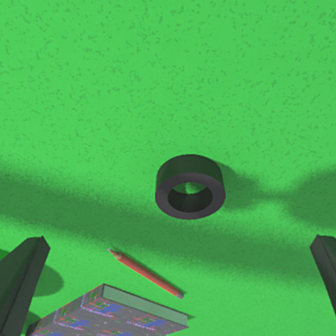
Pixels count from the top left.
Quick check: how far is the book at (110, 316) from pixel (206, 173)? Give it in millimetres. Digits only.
280
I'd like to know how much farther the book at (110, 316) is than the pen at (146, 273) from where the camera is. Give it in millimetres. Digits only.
60
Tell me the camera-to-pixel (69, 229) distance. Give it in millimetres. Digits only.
249
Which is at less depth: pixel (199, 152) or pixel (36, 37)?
pixel (36, 37)
